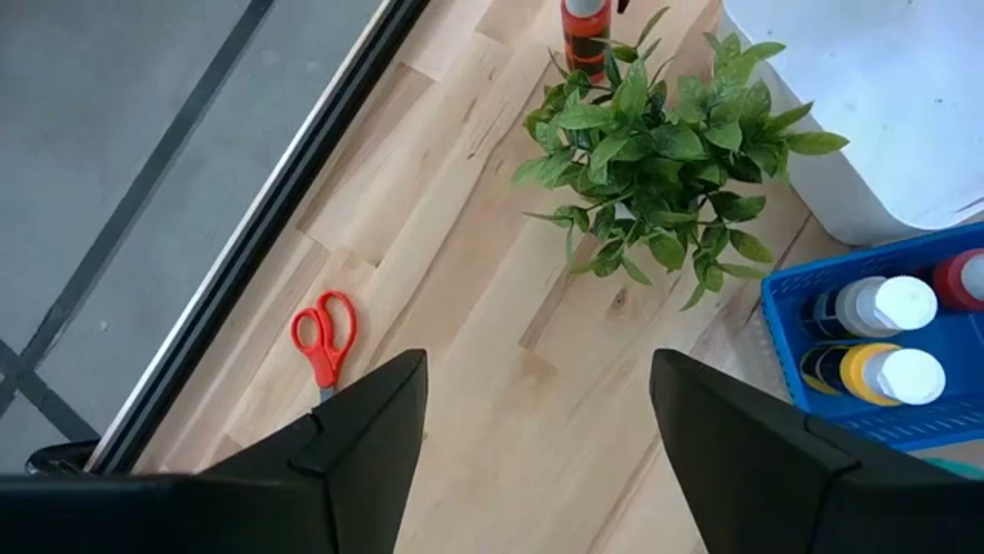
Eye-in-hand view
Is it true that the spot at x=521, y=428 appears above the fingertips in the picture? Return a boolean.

False

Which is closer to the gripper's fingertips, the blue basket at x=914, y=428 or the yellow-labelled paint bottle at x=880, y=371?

yellow-labelled paint bottle

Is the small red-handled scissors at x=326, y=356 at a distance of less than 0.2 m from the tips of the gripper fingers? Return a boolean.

False

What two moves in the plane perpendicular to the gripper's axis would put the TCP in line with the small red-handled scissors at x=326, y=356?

0.149 m to the left, then 0.139 m down

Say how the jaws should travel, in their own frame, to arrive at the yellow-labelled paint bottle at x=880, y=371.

0.180 m to the right, then 0.070 m down, then 0.119 m forward

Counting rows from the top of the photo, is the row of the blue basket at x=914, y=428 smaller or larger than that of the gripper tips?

Larger

